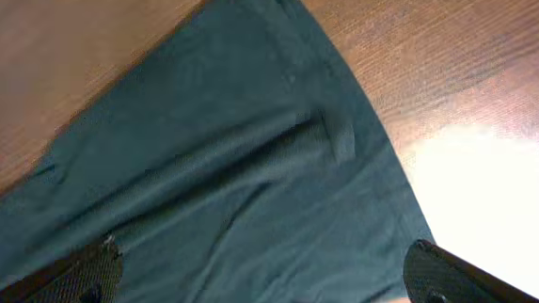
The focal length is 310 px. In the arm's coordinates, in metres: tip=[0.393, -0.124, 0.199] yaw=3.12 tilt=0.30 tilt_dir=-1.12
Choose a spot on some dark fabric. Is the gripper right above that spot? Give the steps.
Dark fabric: pixel (226, 163)
Spot straight below the gripper: (294, 142)
Offset right in the picture ≈ -0.071 m
Offset up in the picture ≈ -0.024 m
Picture right, in the arm's axes = (cos(yaw), sin(yaw)) = (cos(3.12), sin(3.12)) = (-1.000, 0.022)
Picture up, in the arm's axes = (-sin(yaw), cos(yaw)) = (-0.022, -1.000)
Move = offset right × picture right + offset up × picture up = -0.071 × (-1.000, 0.022) + (-0.024) × (-0.022, -1.000) = (0.072, 0.022) m
Goal = tip + move = (0.393, -0.124) + (0.072, 0.022) = (0.465, -0.102) m
Length of the move = √(0.072² + 0.022²) = 0.075 m
Lined up (within 0.02 m)? 0.075 ≥ 0.02, so no
